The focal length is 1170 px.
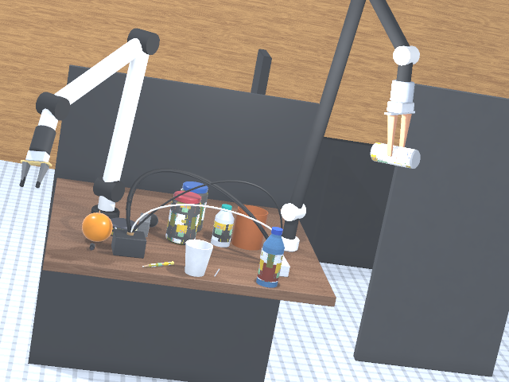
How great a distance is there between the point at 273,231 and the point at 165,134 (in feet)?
2.553

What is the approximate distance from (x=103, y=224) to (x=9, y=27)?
9.941 ft

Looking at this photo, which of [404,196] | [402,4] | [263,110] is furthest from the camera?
[402,4]

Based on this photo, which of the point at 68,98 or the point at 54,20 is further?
the point at 54,20

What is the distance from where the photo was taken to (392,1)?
593.1cm

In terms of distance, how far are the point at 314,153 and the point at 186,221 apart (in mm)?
419

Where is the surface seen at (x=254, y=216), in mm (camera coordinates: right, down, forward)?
(1, 73, 3297)

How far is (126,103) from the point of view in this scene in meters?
3.352

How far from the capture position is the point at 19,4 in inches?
234.05

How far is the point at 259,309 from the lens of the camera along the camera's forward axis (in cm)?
397.9

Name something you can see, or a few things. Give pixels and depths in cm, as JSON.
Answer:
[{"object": "mug", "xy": [249, 229], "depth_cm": 340.0}, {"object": "bottle", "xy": [271, 259], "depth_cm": 312.6}]

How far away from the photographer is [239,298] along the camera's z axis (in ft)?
12.987

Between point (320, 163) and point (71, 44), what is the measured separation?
1527mm

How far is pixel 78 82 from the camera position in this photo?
10.549 ft

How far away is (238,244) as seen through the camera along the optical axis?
11.219 feet

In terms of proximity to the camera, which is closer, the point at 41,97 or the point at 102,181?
the point at 41,97

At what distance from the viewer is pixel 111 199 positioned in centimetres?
338.6

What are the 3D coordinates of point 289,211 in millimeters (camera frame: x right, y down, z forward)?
(104, 59, 3440)
